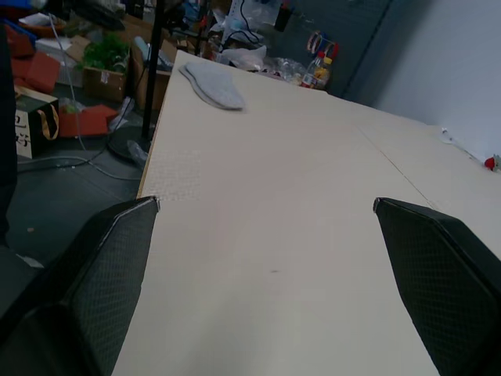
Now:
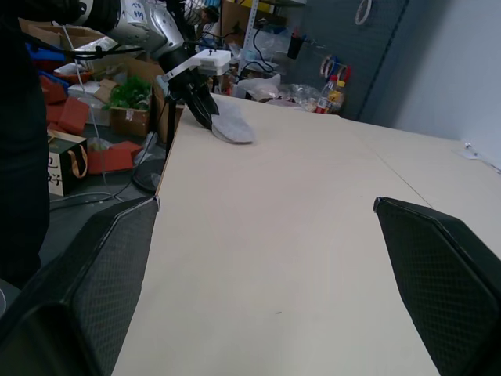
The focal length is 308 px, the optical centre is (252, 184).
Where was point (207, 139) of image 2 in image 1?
[199, 104]
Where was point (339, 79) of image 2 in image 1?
[326, 56]
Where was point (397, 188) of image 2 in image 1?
[382, 165]
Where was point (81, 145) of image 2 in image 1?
[51, 105]
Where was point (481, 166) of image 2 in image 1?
[456, 151]
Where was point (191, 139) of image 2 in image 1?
[183, 103]
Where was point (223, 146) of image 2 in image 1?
[216, 112]
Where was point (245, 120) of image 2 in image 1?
[236, 88]
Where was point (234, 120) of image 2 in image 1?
[226, 87]
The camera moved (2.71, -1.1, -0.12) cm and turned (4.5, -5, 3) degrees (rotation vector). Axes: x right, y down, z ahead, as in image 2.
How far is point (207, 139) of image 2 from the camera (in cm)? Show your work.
Same point in image 1: (199, 104)
Lens distortion: small
Corrected for the turn = (199, 104) rotated by (-4.5, 5, -3) degrees = (224, 132)
Shift in x = 224 - 207 = 17 px
Pixels from centre = 224 - 252 = -28 px
Depth = (focal length × move right - pixels from centre × move ahead) / shift = (308 × 2.71 - (-28) × (-0.12)) / 17 = (834.68 - 3.36) / 17 = 831.32 / 17 = 48.9 cm
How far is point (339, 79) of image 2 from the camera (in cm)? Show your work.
Same point in image 1: (326, 56)
Lens distortion: small
Corrected for the turn = (326, 56) rotated by (-4.5, 5, -3) degrees = (346, 77)
Shift in x = 346 - 339 = 7 px, too small to triangulate
Depth by eye ≈ 116.7 cm
